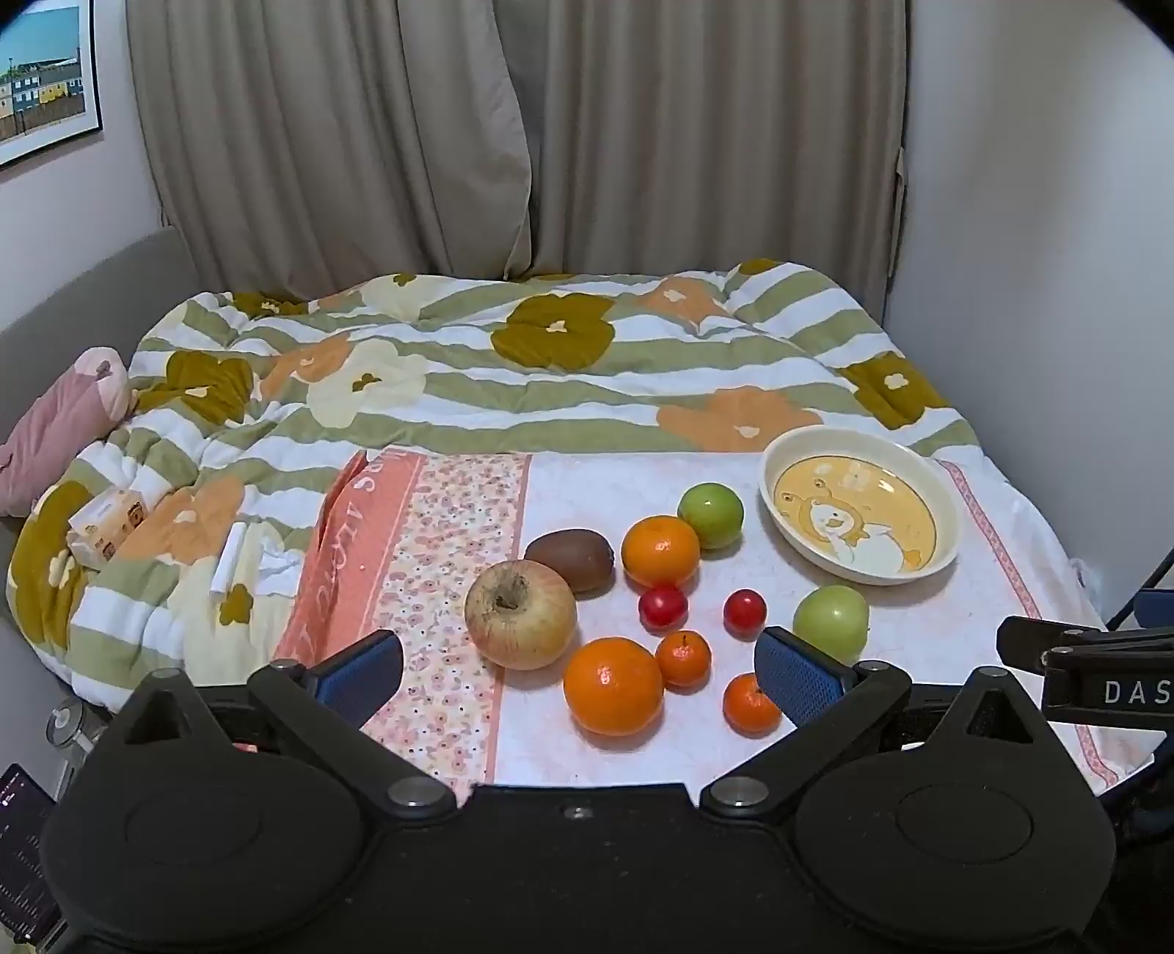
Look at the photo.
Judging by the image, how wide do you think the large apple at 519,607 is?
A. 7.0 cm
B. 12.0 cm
A
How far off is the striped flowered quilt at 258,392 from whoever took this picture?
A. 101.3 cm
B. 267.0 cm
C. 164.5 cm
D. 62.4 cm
A
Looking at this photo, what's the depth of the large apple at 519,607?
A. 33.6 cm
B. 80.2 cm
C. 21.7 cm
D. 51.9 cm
A
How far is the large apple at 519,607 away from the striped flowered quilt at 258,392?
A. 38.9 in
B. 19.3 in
A
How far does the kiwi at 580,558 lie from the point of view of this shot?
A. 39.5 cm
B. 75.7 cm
A
